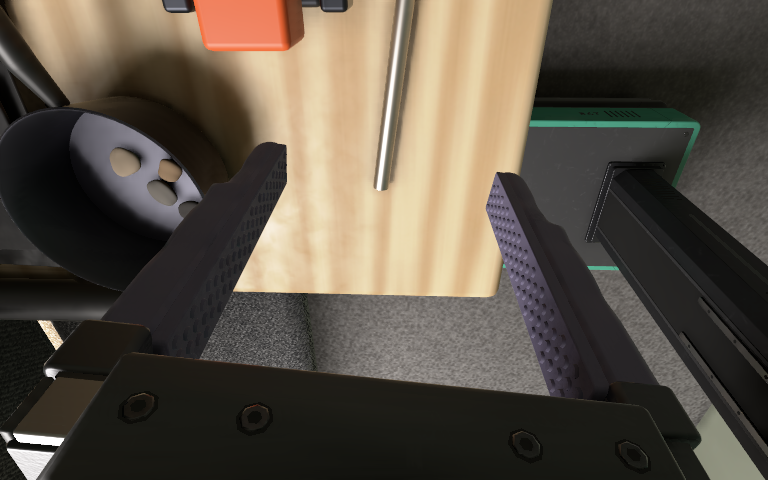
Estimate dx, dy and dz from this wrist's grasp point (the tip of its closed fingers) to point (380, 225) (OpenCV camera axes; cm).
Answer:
(-0.6, 0.9, 30.1)

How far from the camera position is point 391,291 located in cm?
52.0

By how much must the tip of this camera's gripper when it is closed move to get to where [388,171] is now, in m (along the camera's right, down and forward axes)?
(0.002, -0.043, 0.250)

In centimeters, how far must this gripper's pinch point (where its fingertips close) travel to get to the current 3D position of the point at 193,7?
24.1

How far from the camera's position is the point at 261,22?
0.269 metres

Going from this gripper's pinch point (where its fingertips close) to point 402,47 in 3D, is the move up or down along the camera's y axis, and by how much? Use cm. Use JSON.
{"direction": "up", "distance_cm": 13.7}

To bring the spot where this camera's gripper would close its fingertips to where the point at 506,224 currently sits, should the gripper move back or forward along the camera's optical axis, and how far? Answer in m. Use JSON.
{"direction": "back", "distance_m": 0.025}

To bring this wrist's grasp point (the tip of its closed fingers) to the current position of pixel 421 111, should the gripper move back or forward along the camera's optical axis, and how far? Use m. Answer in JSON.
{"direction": "forward", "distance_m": 0.229}

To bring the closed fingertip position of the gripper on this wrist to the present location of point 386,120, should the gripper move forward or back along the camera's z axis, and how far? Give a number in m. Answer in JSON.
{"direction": "forward", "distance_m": 0.220}

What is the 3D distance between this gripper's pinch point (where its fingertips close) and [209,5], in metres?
0.194

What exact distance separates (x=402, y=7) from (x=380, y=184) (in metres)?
0.158

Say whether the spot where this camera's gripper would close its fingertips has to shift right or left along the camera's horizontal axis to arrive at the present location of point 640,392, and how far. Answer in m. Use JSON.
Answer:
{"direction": "right", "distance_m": 0.046}

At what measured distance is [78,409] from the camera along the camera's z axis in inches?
2.46

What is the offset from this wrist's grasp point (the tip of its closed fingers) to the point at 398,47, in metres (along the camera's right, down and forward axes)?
(0.010, -0.137, 0.185)

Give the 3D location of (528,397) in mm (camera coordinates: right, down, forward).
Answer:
(22, 24, 64)

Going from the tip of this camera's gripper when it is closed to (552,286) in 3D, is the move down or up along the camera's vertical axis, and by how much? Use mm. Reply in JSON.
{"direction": "down", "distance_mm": 37}

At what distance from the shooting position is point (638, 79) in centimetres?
106.4

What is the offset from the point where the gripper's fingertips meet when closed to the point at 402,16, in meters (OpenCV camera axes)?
(0.013, -0.156, 0.173)
